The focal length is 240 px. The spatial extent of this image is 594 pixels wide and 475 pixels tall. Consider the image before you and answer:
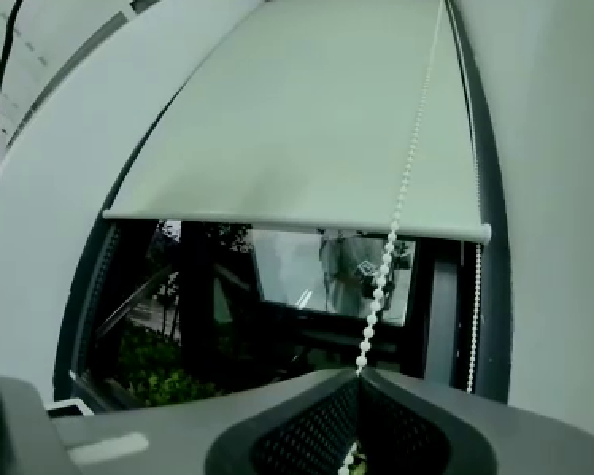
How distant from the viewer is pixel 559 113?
0.359 ft

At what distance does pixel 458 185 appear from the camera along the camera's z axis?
23.2 cm

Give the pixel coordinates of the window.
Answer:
(219, 316)

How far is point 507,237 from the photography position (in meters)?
0.198

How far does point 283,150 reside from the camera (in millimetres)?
335

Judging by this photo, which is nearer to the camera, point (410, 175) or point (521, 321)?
point (521, 321)

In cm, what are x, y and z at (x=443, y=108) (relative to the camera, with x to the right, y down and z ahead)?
(20.0, -19.4, 28.4)

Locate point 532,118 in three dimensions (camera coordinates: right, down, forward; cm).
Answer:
(22.3, -12.9, 15.3)

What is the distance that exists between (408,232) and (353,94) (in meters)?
0.251

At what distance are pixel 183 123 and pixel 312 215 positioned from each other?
386mm

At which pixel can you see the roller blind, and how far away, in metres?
(315, 110), 0.353 metres

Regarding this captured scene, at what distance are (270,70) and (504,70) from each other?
16.40 inches

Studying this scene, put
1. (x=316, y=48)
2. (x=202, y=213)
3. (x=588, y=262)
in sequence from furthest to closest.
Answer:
(x=316, y=48)
(x=202, y=213)
(x=588, y=262)

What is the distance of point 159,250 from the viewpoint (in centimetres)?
65.6

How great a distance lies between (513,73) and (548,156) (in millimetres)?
151

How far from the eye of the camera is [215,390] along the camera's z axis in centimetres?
73.6

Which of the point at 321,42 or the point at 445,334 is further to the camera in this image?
the point at 321,42

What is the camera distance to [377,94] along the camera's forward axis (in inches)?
13.01

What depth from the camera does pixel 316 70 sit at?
403mm

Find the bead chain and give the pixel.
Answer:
(402, 193)
